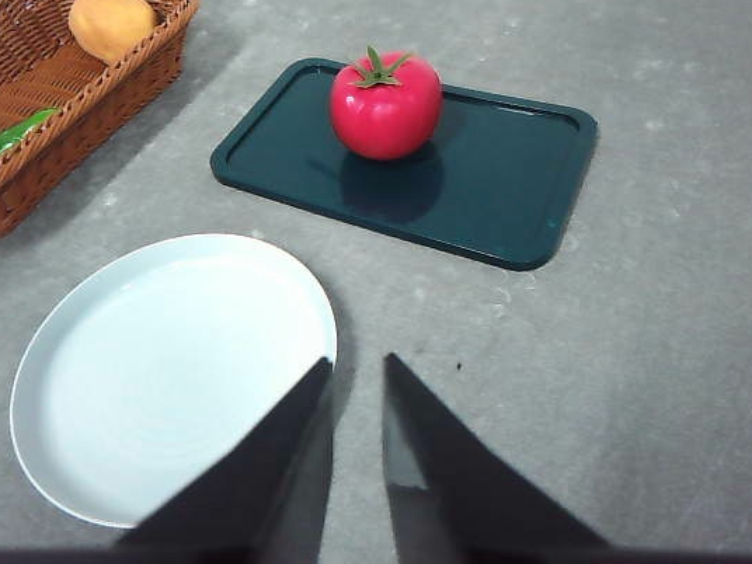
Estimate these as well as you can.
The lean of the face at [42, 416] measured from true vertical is 55°.
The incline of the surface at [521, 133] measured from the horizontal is 1°.
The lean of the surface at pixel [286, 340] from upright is 84°.
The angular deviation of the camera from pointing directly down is 37°.
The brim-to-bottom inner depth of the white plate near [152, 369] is 14 millimetres.
